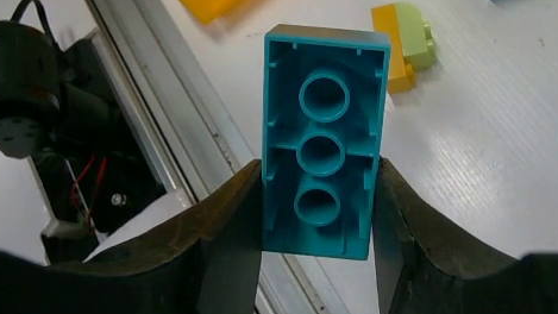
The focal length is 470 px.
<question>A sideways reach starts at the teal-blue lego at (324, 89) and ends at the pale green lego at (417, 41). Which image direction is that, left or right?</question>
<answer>right</answer>
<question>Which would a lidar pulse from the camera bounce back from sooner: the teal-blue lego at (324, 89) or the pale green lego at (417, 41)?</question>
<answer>the teal-blue lego</answer>
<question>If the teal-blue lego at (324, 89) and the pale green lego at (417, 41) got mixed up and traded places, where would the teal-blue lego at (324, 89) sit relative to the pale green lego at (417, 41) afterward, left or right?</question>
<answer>right</answer>
